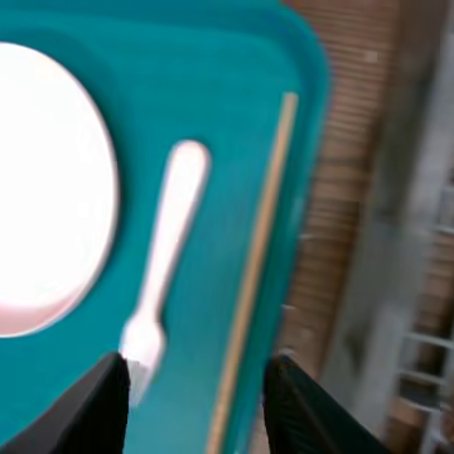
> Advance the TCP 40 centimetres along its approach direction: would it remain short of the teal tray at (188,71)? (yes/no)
No
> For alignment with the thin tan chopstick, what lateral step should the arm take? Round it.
Right 3 centimetres
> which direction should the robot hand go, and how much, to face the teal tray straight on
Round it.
Left 0 centimetres, up 5 centimetres
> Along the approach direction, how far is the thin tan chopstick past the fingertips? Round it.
12 centimetres
